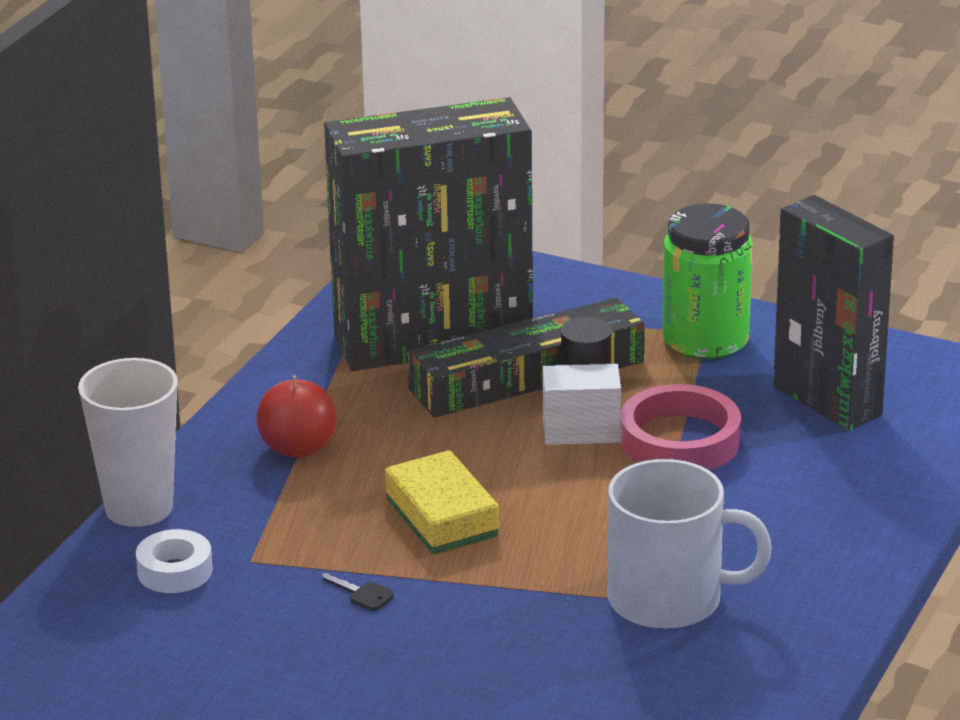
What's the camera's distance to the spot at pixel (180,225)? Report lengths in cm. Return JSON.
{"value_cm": 449}
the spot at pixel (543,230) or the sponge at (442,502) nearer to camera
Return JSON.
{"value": "sponge at (442,502)"}
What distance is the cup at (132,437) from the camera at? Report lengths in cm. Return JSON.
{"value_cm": 229}
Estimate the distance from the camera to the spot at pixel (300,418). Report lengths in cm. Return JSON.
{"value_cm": 239}
